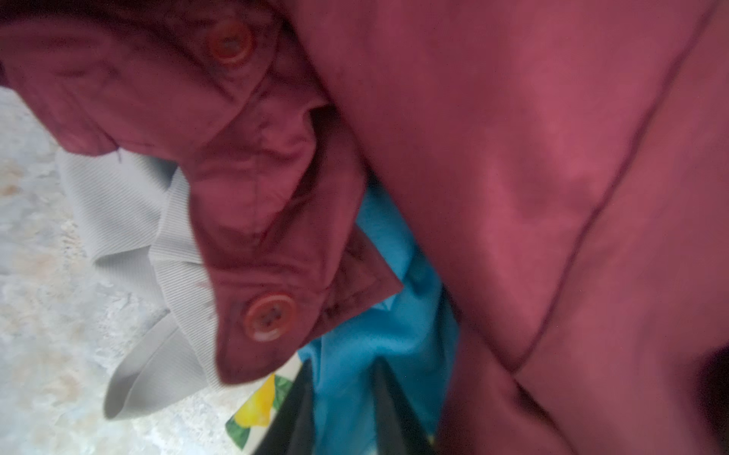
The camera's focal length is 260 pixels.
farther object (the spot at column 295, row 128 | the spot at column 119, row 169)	the spot at column 119, row 169
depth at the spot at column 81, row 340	10.8cm
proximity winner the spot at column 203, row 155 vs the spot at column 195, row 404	the spot at column 203, row 155
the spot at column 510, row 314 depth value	5.0cm
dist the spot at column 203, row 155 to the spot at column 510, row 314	7.8cm
